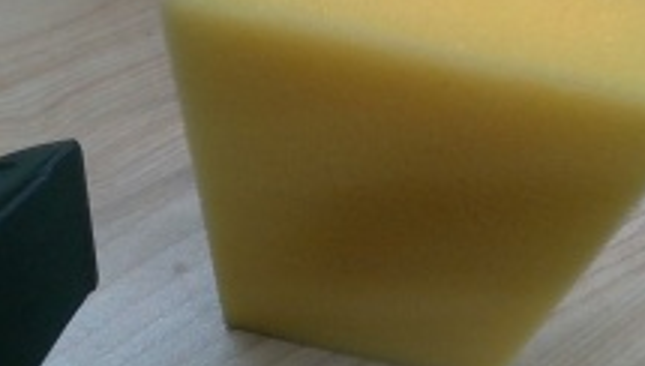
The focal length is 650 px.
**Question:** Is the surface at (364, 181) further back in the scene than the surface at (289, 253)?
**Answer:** no

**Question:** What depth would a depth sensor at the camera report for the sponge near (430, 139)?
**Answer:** 9.0cm

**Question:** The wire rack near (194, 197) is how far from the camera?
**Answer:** wire rack not visible

